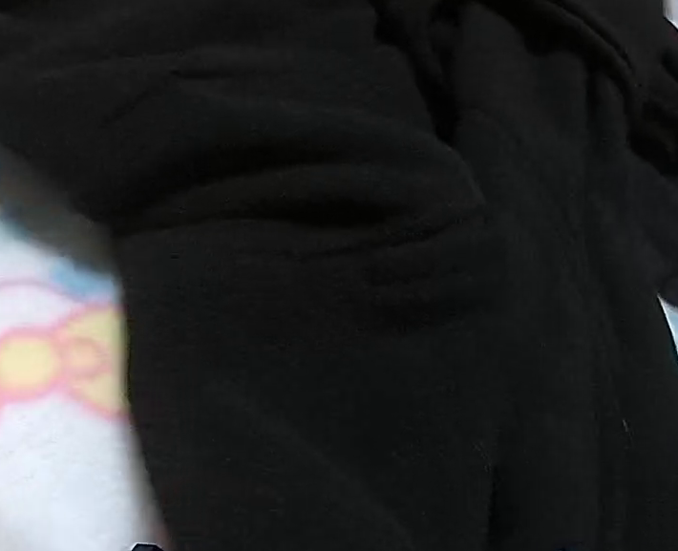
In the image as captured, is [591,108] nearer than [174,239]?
No

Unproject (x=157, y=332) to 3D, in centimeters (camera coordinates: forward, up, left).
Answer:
(12.5, -1.2, 4.0)

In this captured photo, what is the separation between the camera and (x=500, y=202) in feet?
0.50

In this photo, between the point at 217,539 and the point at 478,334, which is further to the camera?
the point at 478,334

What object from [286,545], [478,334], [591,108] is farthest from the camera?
[591,108]

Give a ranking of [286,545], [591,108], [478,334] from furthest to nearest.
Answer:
[591,108] > [478,334] > [286,545]

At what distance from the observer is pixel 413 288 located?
0.424ft

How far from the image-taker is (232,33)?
0.566 ft

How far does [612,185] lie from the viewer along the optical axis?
0.647 feet

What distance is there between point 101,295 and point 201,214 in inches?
1.30

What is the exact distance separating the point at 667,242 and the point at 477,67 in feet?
0.45

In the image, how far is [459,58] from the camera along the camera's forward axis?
19.7 centimetres

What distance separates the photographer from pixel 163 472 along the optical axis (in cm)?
10.6

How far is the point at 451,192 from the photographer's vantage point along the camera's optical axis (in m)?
0.14

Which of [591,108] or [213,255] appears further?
[591,108]

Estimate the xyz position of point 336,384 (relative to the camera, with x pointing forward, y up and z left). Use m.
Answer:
(0.118, -0.022, 0.001)

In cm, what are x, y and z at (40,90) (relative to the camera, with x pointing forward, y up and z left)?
(14.3, 5.5, 8.1)

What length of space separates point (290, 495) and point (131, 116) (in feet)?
0.33

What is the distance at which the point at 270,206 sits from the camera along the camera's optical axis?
0.14 m

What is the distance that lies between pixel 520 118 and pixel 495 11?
65 millimetres

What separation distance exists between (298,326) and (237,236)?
0.088 ft

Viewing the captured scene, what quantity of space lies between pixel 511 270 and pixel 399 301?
0.104 ft

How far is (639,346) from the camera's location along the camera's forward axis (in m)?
0.15
